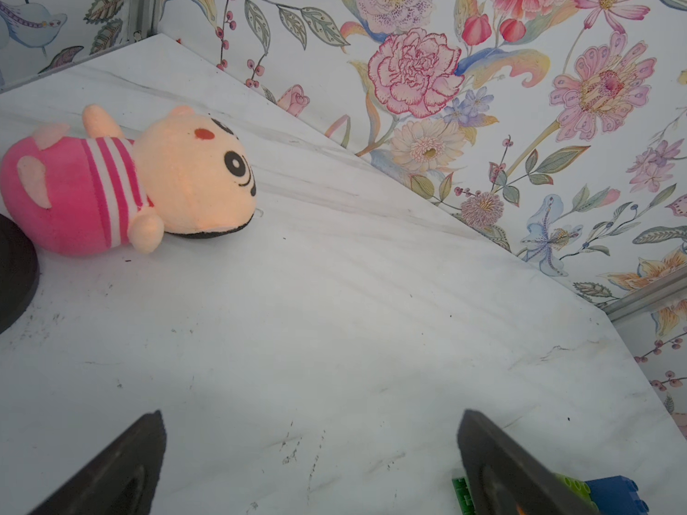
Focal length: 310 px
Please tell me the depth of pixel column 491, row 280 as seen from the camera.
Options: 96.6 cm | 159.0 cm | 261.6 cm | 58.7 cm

58.7 cm

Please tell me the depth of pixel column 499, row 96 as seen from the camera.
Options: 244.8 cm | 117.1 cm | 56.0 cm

56.0 cm

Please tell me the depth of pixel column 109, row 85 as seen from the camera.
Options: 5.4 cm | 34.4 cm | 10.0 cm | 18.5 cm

34.4 cm

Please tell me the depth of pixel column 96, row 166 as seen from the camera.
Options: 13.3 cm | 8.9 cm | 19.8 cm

19.8 cm

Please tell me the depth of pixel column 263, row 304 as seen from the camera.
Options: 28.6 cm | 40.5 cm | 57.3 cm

28.6 cm

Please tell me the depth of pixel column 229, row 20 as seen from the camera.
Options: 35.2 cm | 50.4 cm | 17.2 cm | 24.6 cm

50.4 cm

